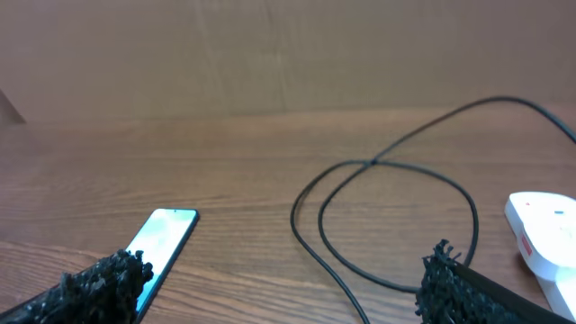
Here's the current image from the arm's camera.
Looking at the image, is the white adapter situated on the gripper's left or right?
Right, as far as I can tell.
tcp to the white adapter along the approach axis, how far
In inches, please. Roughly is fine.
7 inches ahead.
